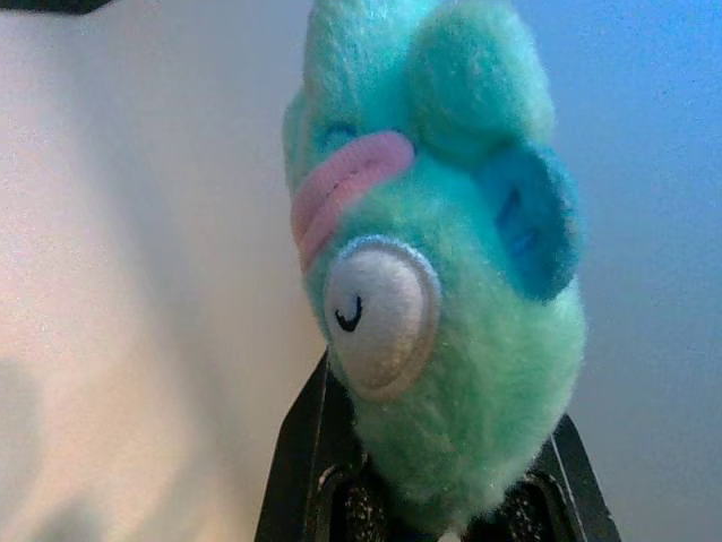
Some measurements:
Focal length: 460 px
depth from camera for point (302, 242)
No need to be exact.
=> 0.07 m
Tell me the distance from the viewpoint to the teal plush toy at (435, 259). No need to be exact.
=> 0.06 m
